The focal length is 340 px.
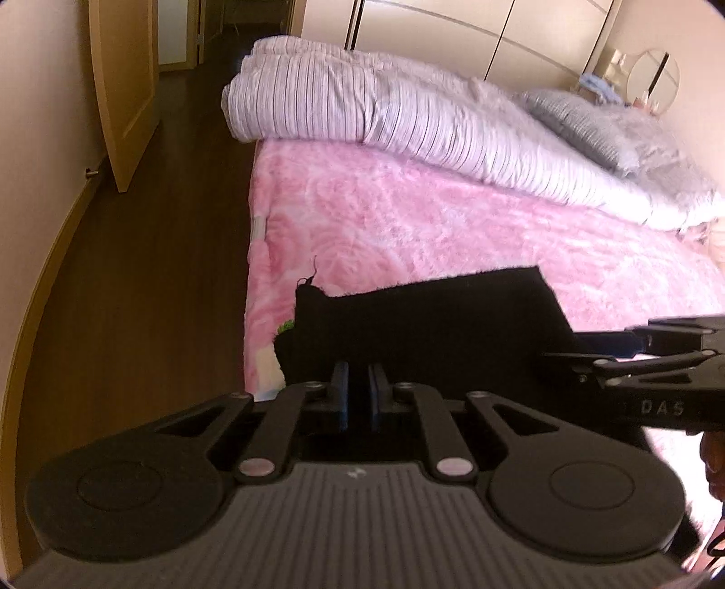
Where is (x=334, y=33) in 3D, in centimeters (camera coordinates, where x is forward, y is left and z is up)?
(144.6, 11.0, 138.4)

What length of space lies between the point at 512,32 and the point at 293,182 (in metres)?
2.085

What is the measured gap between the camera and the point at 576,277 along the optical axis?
519 millimetres

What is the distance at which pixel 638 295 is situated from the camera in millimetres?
549

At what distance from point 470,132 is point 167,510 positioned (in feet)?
2.132

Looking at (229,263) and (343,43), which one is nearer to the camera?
(229,263)

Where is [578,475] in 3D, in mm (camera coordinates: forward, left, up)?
(49, -45, -38)

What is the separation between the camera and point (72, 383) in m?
0.674

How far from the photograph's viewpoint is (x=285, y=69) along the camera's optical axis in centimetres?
49.5

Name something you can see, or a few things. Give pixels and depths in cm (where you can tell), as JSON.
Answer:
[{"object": "pink bed", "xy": [408, 218], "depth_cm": 48.8}, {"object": "black garment", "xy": [431, 326]}, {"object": "folded striped duvet", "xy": [408, 118], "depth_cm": 52.6}, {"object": "door", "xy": [123, 91], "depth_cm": 96.3}, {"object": "grey pillow", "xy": [580, 123], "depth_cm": 72.7}]

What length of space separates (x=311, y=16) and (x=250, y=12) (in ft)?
8.551

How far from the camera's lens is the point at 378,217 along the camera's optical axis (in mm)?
471

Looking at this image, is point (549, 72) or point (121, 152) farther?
point (549, 72)

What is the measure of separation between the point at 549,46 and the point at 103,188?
108.81 inches

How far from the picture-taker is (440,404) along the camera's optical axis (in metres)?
0.087

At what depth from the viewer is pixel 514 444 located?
0.205 feet

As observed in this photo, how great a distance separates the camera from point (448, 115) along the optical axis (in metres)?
0.539

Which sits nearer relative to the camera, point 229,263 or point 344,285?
point 344,285
